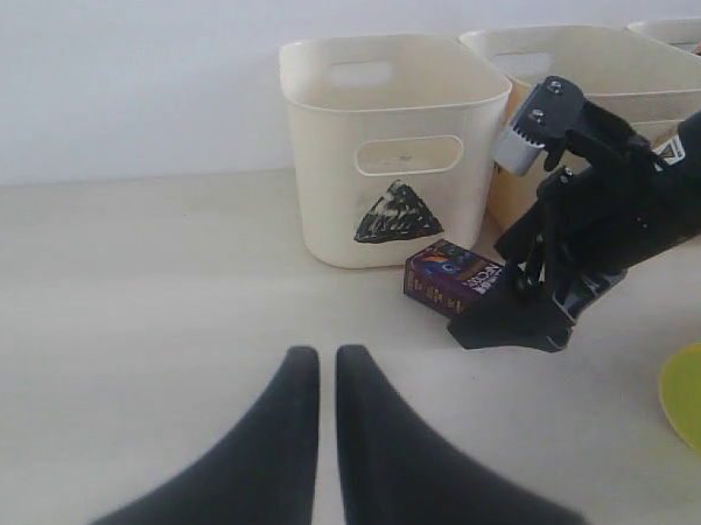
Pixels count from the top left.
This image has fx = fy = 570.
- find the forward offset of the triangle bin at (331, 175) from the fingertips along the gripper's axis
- ~32.3 centimeters
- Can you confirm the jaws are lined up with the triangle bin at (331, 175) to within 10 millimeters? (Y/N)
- N
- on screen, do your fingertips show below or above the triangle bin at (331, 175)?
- below
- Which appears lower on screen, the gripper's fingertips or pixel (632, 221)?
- the gripper's fingertips
